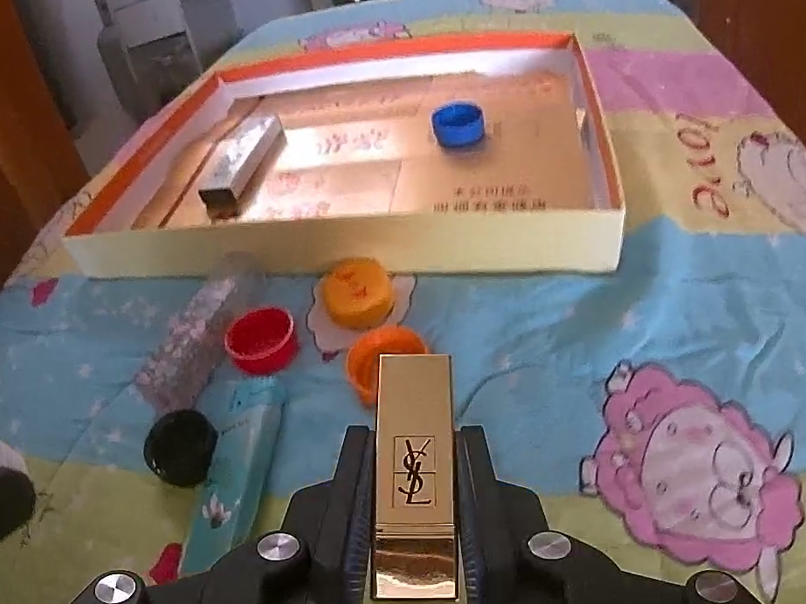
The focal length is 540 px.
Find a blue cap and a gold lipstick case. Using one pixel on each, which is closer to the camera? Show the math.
Blue cap: at (457, 126), depth: about 29.1 cm
Gold lipstick case: at (414, 474), depth: about 11.1 cm
Comparison: 11.1 < 29.1
Closer: gold lipstick case
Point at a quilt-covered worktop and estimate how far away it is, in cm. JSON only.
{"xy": [691, 334], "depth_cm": 19.2}
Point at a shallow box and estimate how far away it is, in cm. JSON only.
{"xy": [341, 243], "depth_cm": 23.3}
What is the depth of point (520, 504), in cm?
9.3
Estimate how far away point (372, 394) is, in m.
0.190
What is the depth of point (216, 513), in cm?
16.0
